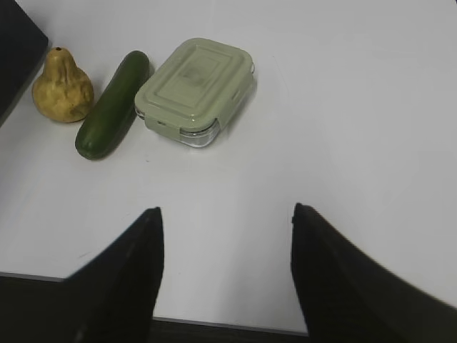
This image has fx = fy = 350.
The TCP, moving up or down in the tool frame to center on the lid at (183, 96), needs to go 26 mm down.
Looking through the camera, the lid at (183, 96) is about 390 mm away.
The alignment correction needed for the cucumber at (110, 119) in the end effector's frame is 131 mm to the left and 55 mm down.
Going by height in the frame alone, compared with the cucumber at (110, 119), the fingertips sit lower.
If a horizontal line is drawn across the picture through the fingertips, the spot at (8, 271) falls below it.
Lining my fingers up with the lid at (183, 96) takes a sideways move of 43 mm to the left.
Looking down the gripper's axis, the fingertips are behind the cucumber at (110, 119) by 297 mm.
